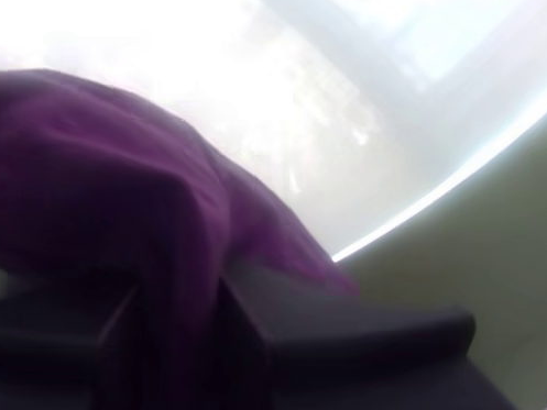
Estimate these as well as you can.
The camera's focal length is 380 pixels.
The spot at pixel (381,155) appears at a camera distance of 53.2 centimeters.
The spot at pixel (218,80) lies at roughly 44.8 centimeters from the camera.
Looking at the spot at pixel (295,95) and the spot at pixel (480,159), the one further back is the spot at pixel (480,159).
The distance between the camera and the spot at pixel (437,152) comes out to 52.7 centimeters.
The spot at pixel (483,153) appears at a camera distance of 53.0 centimeters.
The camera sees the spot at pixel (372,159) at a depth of 53.7 centimeters.
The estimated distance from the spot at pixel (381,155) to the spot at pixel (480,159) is 17.7 centimeters.
